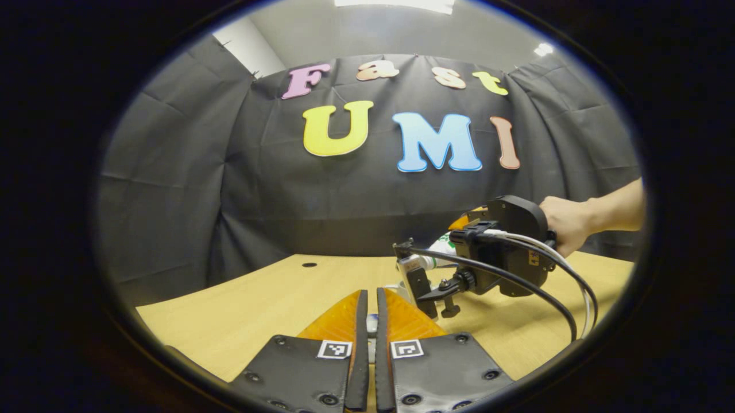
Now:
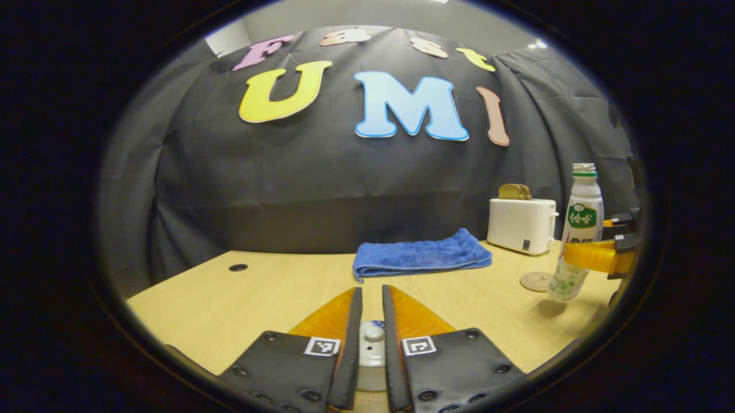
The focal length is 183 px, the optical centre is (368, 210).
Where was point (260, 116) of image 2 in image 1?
[324, 150]
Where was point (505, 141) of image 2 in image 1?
[515, 164]
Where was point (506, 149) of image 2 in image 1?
[516, 171]
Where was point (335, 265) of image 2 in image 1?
[383, 265]
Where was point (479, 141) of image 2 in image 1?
[492, 167]
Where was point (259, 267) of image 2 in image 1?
[325, 265]
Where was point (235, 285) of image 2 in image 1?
[311, 275]
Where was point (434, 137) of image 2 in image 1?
[455, 170]
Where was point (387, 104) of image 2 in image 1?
[419, 144]
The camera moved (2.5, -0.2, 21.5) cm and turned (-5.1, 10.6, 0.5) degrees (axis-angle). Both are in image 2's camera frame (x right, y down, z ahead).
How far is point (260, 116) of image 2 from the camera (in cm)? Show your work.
Match in image 1: (324, 150)
Lens distortion: too large to triangulate
Depth by eye ≈ 45.3 cm
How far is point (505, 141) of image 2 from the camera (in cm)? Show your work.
Match in image 1: (515, 164)
Lens distortion: too large to triangulate
Depth by eye ≈ 54.4 cm
